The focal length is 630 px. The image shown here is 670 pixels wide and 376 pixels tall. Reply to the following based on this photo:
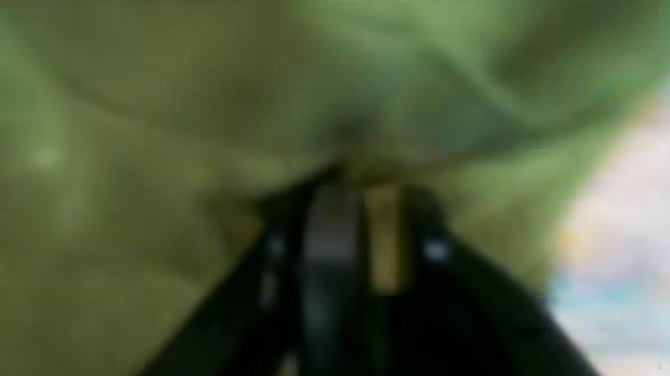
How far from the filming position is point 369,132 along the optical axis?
0.395 feet

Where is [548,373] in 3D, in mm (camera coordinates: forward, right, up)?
(71, 25, -22)

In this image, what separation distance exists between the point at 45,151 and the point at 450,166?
0.261 feet

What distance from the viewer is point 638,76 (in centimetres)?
13.5

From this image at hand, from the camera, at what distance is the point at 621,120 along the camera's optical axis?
0.134m

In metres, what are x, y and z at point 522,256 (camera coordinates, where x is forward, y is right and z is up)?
(0.126, 0.038, -0.014)

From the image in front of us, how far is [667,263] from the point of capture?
131 millimetres

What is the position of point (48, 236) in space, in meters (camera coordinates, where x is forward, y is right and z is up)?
(0.126, -0.056, -0.010)

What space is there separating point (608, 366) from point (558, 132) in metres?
0.051

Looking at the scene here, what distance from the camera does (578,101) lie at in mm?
131

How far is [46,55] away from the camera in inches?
5.20

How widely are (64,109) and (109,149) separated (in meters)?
0.012

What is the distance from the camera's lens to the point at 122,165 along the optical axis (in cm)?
12.7

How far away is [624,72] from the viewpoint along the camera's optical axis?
0.135 metres

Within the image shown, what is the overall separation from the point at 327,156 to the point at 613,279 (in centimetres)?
6.7

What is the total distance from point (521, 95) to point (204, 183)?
0.063 metres

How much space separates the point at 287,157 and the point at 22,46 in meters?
0.059

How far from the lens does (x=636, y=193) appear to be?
0.434 ft
